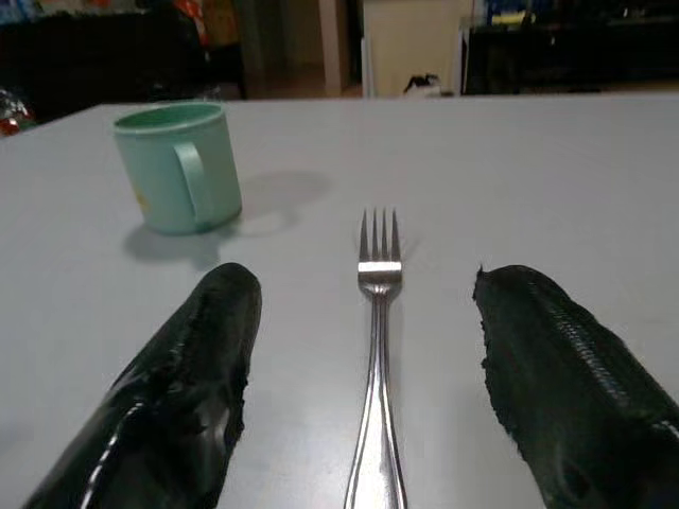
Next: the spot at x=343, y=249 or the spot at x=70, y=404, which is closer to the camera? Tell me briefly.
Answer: The spot at x=70, y=404 is closer.
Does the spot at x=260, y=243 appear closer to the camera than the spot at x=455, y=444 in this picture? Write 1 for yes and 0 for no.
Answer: 0
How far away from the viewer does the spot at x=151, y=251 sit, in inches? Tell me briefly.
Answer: Roughly 11.3 in.
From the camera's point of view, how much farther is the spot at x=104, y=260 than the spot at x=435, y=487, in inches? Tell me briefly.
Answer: By about 5.6 in.
